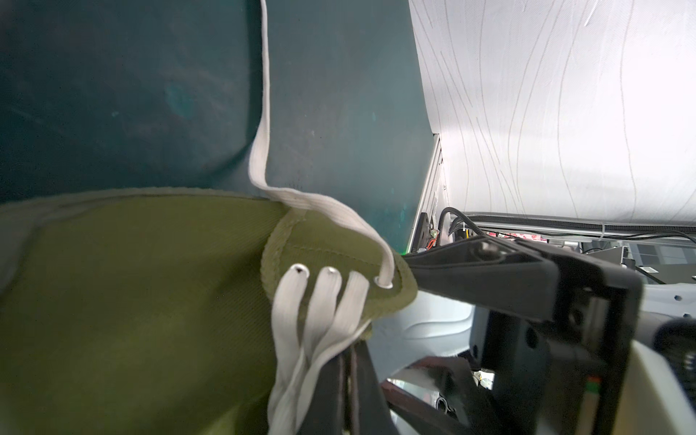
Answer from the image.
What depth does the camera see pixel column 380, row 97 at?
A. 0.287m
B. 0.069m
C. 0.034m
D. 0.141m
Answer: A
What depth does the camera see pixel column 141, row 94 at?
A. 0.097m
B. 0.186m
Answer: A
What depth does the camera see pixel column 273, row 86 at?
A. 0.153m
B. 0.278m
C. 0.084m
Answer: A
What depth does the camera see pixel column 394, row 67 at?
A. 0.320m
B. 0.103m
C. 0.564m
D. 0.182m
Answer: A
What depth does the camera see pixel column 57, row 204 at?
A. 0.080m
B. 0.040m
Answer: A
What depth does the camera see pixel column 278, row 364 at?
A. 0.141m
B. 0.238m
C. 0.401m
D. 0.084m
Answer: D
